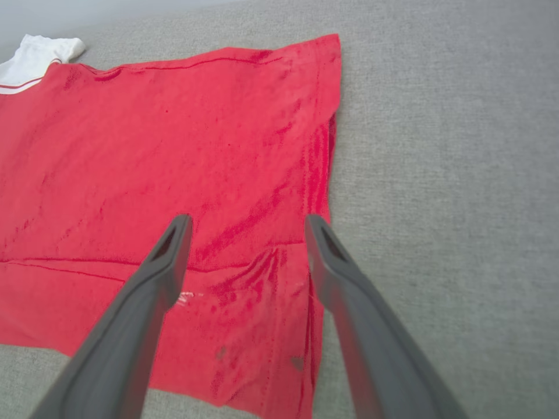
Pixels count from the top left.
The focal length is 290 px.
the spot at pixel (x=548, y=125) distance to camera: 184 millimetres
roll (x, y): no roll visible
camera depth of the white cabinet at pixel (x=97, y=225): not found
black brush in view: no
